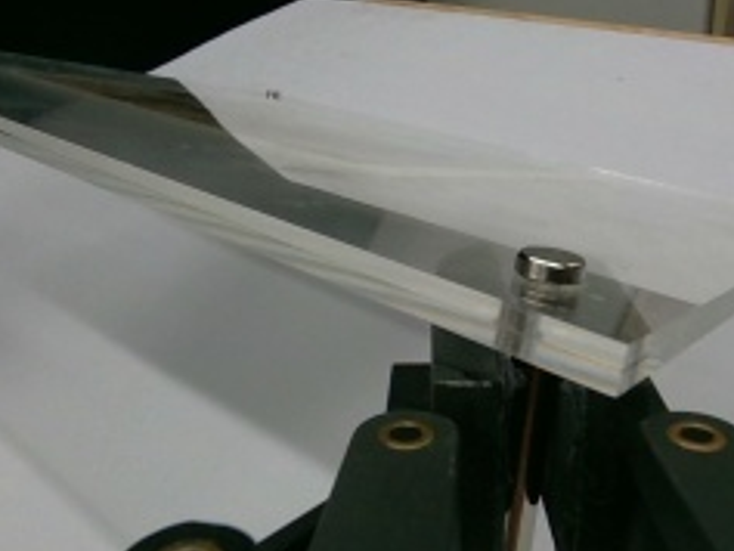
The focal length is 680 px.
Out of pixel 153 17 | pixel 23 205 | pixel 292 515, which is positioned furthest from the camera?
pixel 153 17

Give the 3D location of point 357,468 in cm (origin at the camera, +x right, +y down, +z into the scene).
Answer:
(-0.1, 1.9, 6.5)

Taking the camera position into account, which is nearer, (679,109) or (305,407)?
(305,407)

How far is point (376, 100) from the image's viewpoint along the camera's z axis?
41.6 cm

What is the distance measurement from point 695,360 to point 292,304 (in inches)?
6.11

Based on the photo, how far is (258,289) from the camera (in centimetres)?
29.2

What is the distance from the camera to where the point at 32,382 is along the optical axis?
0.278m

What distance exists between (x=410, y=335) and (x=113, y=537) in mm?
115

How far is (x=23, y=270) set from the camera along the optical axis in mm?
345

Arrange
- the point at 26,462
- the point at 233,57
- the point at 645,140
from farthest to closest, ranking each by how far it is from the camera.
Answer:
the point at 233,57 → the point at 645,140 → the point at 26,462

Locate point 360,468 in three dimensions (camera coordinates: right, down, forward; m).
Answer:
(0.000, 0.019, 0.065)

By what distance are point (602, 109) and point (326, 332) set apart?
0.203 m

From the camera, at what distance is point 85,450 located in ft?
0.796

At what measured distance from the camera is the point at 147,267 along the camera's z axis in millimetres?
324

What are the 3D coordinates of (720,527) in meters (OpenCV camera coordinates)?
(0.029, 0.021, 0.052)

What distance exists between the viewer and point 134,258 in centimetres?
33.2

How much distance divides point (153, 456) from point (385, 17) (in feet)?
1.352

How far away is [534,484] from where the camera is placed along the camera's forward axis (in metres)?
0.083

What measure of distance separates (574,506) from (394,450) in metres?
0.023

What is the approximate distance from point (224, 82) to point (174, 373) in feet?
0.944

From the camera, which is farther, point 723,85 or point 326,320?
point 723,85

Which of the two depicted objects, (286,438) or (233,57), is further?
(233,57)

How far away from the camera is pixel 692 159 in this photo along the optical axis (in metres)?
0.300
